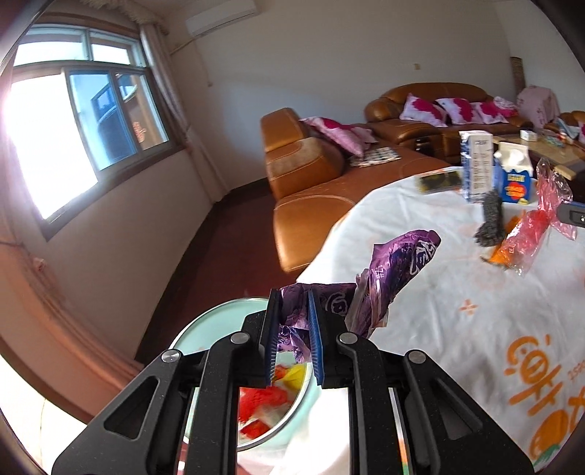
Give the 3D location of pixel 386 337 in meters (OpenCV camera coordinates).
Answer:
(0.089, 0.092, 0.188)

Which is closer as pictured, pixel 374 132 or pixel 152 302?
pixel 152 302

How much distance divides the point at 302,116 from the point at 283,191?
5.341ft

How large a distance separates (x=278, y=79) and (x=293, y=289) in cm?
270.1

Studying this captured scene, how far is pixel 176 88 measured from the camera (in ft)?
5.901

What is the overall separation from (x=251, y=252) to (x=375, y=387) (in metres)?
1.643

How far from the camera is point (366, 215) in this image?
37.6cm

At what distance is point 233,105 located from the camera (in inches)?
86.22

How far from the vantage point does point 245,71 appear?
1997mm

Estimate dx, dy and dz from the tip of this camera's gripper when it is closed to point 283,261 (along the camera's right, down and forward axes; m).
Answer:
(-0.037, 0.048, 0.755)

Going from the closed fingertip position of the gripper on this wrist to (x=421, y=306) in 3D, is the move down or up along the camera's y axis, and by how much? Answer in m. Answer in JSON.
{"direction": "down", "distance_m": 0.037}

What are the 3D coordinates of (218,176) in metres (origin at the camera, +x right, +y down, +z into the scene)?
(-0.846, -0.726, 2.411)

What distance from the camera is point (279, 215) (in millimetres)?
1014

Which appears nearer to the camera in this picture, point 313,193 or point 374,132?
point 313,193

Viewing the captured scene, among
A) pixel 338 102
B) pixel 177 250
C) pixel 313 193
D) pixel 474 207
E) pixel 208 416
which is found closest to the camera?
pixel 208 416

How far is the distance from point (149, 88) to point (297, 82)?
5.375 feet

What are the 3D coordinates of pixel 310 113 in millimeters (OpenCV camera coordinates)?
(208, -1472, 2316)

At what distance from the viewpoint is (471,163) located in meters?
0.284

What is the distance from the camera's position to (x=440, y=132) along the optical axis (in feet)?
5.018

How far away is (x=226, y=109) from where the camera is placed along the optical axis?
2.205 metres

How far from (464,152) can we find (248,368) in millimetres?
440

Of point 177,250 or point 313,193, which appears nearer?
point 313,193

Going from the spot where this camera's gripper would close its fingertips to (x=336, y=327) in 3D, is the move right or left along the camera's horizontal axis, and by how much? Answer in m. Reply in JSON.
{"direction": "right", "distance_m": 0.018}

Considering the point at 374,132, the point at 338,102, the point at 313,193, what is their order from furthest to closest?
1. the point at 338,102
2. the point at 374,132
3. the point at 313,193

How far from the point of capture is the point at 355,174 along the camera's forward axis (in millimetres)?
1162

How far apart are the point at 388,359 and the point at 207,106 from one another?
281.8 cm

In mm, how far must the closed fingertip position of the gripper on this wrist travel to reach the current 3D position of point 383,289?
57
